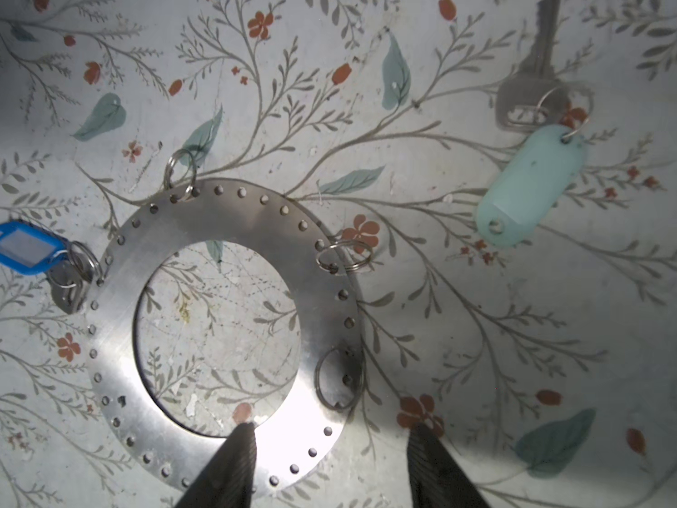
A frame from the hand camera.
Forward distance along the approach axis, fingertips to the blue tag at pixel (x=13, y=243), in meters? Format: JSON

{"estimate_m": 0.088}

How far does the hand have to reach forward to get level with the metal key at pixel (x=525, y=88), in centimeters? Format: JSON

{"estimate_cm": 7.7}

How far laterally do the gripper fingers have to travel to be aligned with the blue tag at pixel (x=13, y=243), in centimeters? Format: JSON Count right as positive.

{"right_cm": -16.5}

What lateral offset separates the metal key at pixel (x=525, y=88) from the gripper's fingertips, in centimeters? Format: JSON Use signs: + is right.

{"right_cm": 8.0}

